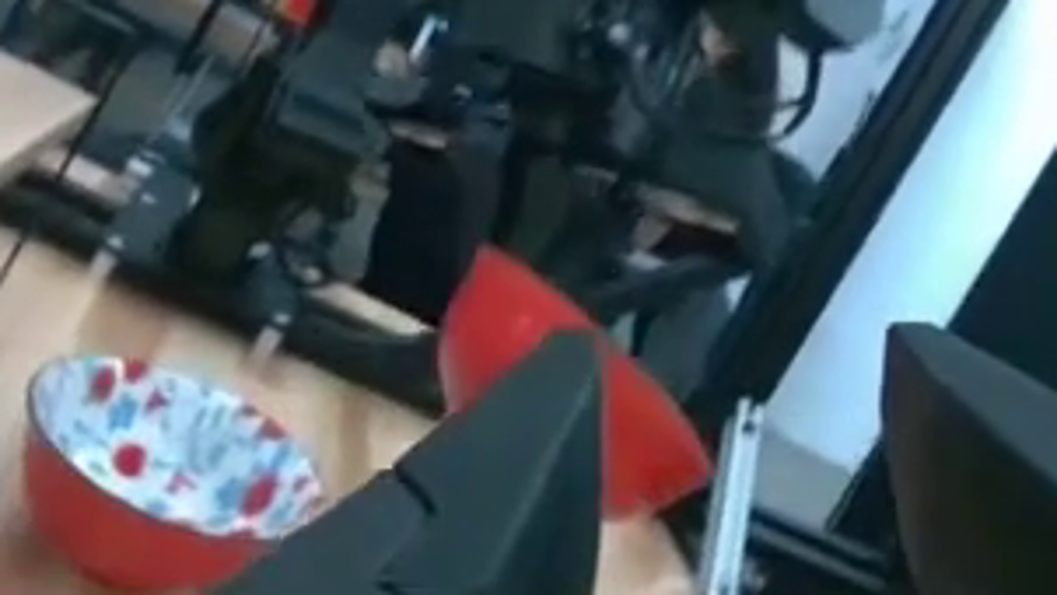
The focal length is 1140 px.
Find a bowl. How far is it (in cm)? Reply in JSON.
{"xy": [173, 526], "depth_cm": 39.2}
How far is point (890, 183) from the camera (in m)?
0.827
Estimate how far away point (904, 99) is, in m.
0.824
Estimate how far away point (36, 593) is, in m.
0.404
